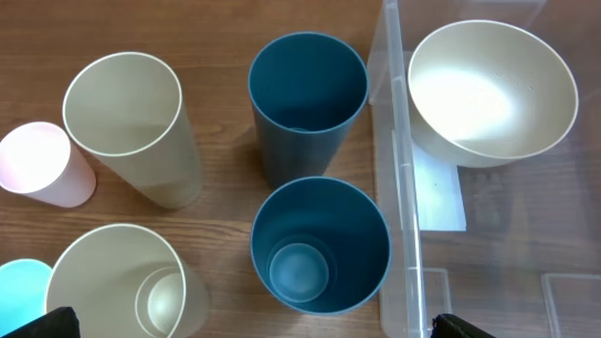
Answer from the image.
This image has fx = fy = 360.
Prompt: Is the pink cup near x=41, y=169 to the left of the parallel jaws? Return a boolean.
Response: true

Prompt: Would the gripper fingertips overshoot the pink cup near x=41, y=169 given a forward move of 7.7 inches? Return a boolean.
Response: false

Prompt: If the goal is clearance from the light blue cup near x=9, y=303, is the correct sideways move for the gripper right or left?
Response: right

